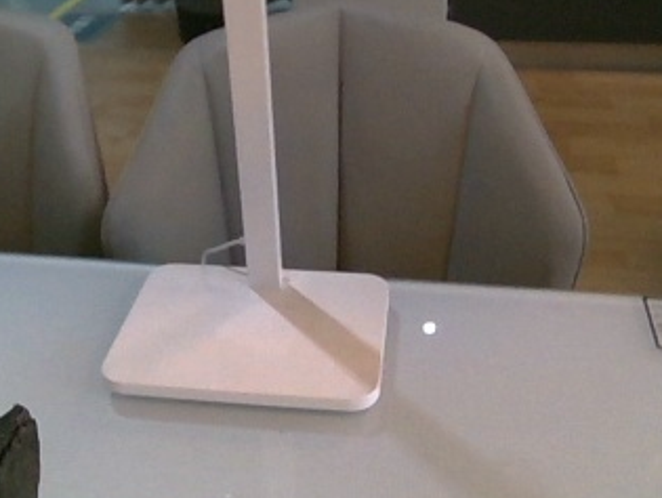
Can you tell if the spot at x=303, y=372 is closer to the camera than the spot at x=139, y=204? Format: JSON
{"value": true}

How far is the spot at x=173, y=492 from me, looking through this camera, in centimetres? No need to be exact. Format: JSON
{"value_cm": 59}

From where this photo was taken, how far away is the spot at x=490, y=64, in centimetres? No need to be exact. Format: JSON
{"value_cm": 89}

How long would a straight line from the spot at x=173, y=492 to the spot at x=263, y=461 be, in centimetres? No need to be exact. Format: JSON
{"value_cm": 7}

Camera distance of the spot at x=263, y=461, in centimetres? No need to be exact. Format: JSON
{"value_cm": 61}

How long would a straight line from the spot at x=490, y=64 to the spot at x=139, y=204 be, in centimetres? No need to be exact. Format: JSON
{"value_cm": 40}

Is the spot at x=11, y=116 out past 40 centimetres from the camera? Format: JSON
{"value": true}

